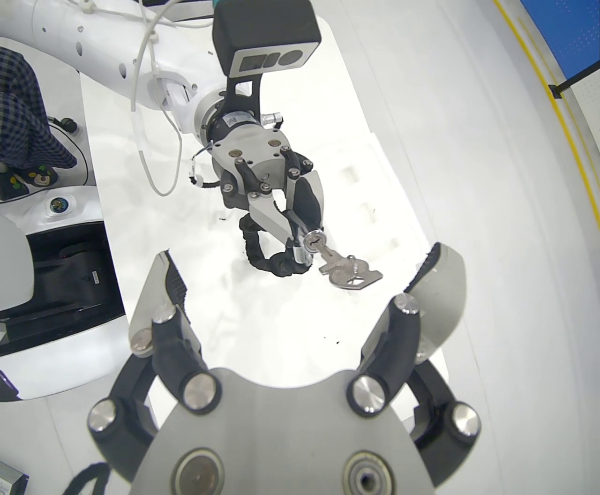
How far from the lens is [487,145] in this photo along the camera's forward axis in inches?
55.36

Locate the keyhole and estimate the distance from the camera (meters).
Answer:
[313, 241], 0.173 meters

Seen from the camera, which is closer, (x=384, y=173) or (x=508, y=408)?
(x=384, y=173)

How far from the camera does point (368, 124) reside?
4.042 ft

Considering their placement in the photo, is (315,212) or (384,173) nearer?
(315,212)

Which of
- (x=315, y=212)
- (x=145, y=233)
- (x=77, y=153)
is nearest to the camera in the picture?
(x=315, y=212)

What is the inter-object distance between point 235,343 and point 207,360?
5.7 centimetres

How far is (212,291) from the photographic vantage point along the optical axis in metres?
0.429

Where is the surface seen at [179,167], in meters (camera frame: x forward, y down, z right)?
(0.445, -0.141, -0.228)

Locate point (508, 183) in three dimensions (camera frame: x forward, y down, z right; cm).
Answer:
(140.9, -36.7, 146.5)

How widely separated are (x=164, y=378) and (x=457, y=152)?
1.763 meters

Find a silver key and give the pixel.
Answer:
(348, 273)

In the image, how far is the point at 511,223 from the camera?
1371mm

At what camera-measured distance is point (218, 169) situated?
219mm

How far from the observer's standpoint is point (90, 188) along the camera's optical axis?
0.651m

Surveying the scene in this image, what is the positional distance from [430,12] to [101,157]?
2275 mm

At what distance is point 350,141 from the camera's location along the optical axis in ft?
1.626

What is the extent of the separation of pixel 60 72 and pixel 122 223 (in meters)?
1.283

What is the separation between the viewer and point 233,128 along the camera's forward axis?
8.98 inches
